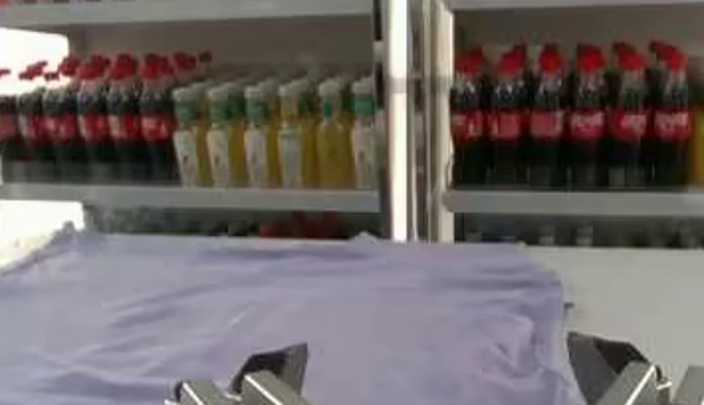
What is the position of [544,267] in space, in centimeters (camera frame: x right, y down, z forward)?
(14.5, 4.9, 48.3)

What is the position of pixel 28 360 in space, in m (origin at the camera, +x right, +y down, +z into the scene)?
(-0.193, 0.095, 0.416)

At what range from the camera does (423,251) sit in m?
0.522

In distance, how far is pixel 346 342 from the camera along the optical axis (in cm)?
41.0

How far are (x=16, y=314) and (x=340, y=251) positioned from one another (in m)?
0.229

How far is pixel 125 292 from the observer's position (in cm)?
49.4

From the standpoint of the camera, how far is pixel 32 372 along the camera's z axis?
0.403m

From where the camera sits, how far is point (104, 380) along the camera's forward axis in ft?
1.260

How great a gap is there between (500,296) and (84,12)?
76.5 cm

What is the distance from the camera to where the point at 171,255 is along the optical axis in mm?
548

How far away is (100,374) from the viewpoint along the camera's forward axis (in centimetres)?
39.0

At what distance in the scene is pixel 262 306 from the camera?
1.509ft

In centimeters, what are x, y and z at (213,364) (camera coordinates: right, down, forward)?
(-8.1, 9.6, 39.8)

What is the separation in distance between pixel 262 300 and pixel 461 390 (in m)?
0.166

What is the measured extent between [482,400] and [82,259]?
35.6cm

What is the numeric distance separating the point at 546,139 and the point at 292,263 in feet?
1.399

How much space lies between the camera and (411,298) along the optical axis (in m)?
0.454

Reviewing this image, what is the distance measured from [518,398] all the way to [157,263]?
0.314 m
